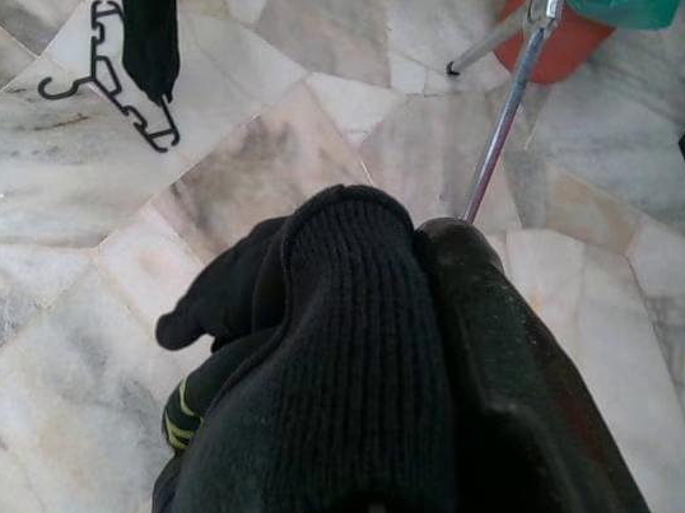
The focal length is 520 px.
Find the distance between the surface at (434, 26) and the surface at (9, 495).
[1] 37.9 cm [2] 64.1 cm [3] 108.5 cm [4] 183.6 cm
[3] 108.5 cm
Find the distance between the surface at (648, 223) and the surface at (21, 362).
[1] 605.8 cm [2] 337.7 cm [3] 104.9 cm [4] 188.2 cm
[3] 104.9 cm
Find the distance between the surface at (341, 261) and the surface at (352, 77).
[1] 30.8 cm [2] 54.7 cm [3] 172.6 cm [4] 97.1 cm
[4] 97.1 cm
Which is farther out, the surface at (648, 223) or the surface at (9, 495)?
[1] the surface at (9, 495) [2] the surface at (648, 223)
[2] the surface at (648, 223)
